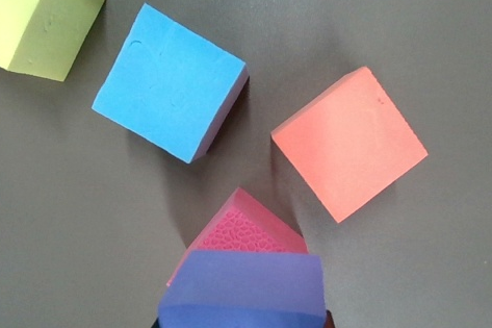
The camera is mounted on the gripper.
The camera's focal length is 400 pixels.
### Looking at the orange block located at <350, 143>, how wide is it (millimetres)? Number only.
61

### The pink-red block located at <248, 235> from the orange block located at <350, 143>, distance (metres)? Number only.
0.074

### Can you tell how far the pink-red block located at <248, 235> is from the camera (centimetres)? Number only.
22.1

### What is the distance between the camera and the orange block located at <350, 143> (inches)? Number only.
8.4

